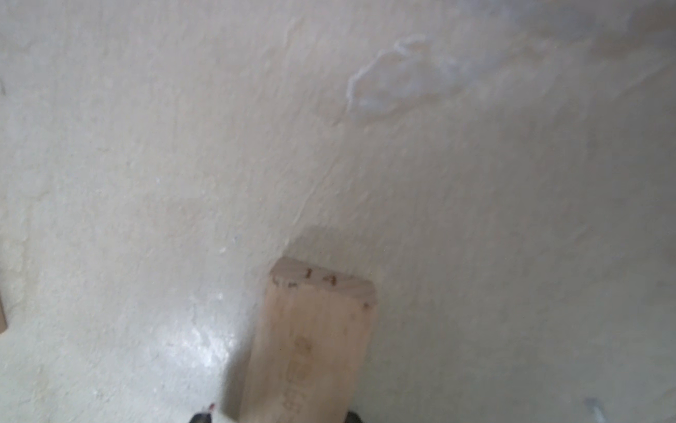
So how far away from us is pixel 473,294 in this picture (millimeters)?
90 mm
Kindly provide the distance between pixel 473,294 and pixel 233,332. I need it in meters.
0.062 m
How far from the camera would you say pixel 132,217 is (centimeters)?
9.0 cm
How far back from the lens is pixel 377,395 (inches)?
3.7 in
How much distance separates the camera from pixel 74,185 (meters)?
0.090 m
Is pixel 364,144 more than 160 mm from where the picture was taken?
No
